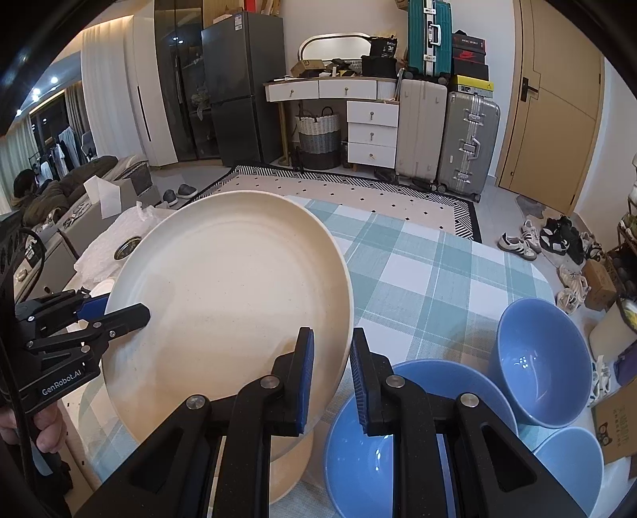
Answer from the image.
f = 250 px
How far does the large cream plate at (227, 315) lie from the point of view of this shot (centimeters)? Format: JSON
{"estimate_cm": 16.1}
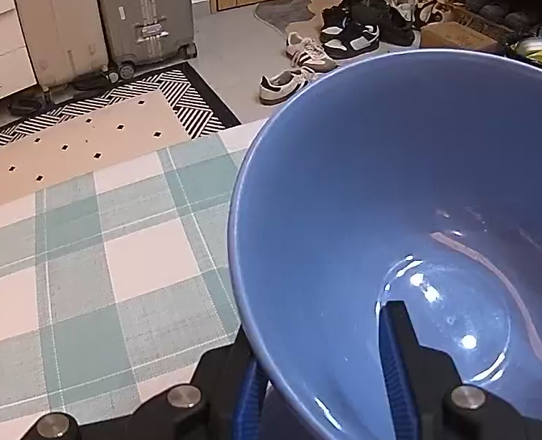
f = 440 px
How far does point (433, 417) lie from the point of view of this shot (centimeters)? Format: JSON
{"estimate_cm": 7.1}
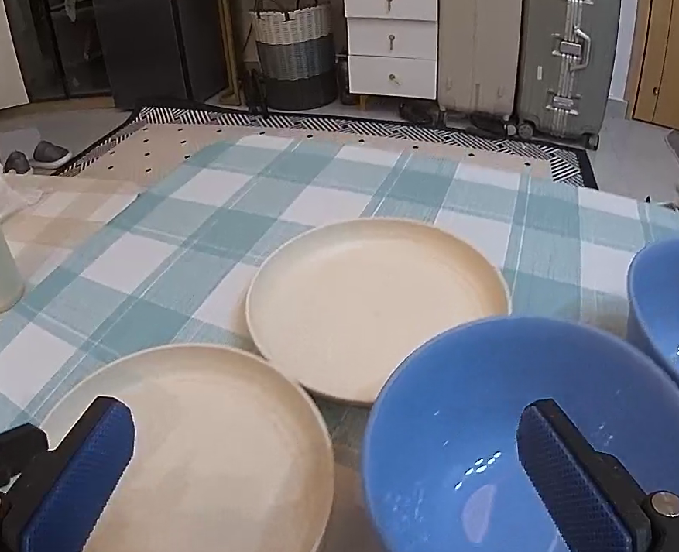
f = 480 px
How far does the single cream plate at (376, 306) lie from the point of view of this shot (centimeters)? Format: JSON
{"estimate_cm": 41.7}
